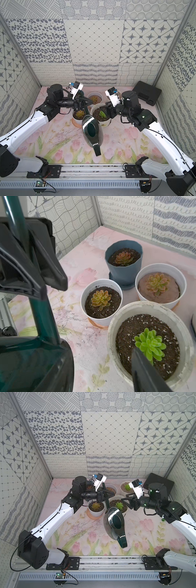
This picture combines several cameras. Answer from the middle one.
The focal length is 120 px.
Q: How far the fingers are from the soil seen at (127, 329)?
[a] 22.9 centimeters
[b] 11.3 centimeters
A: a
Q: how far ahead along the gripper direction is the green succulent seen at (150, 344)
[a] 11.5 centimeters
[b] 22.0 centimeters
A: a
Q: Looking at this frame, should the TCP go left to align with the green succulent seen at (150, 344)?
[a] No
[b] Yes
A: a
